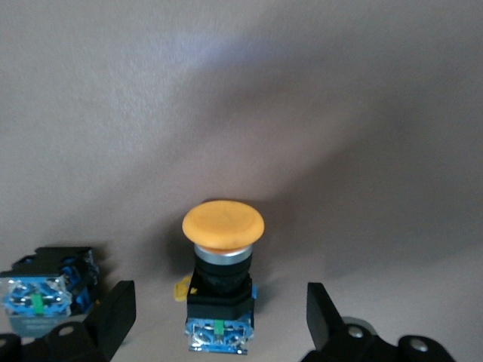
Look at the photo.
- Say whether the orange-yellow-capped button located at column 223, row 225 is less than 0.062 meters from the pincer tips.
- Yes.
